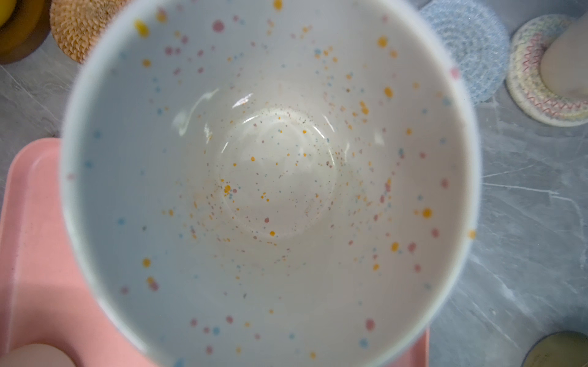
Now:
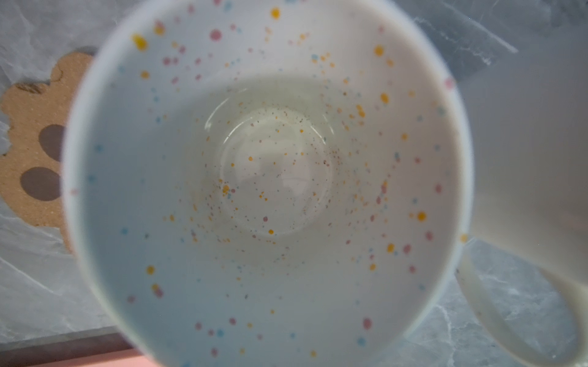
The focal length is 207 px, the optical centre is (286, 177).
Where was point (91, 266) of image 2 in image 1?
moved
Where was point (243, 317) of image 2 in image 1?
moved
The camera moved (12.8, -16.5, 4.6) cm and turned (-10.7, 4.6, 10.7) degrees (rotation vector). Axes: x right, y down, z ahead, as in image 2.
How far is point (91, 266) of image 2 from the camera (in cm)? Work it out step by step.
Same point in image 1: it moved, so can't triangulate
Depth by eye ≈ 4.4 cm
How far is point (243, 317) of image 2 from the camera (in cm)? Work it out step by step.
Same point in image 1: it moved, so can't triangulate
Depth by eye ≈ 6.3 cm
